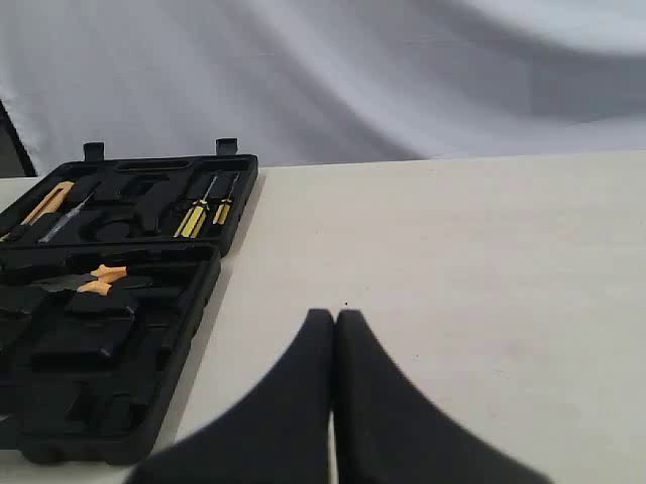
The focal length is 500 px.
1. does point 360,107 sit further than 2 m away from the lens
no
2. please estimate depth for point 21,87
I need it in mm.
around 1053 mm
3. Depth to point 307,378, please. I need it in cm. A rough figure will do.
around 8 cm
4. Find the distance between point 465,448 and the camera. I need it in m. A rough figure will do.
around 0.06 m
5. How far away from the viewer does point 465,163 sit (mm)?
around 656 mm
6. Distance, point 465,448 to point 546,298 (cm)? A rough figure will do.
around 39 cm
